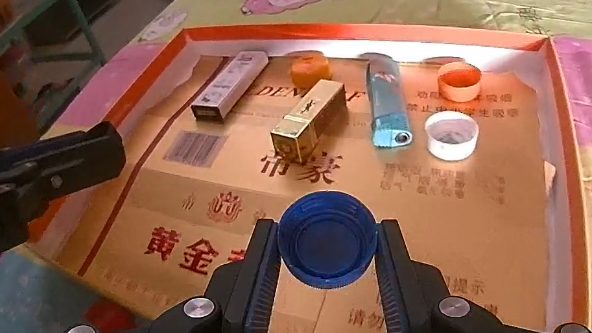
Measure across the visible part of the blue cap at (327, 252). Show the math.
True size ~ 3.0 cm
Opposite edges: (327, 191), (327, 289)
Size in pixels = 289 - 191 = 98 px
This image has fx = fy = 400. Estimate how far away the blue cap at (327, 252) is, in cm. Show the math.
Distance from the camera = focal length * true size / size in pixels = 400 * 3.0 / 98 = 12.2 cm
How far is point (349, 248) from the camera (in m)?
0.114
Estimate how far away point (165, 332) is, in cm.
6.8
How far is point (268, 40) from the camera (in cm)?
31.5
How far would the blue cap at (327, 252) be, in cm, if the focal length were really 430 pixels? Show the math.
Distance from the camera = focal length * true size / size in pixels = 430 * 3.0 / 98 = 13.2 cm
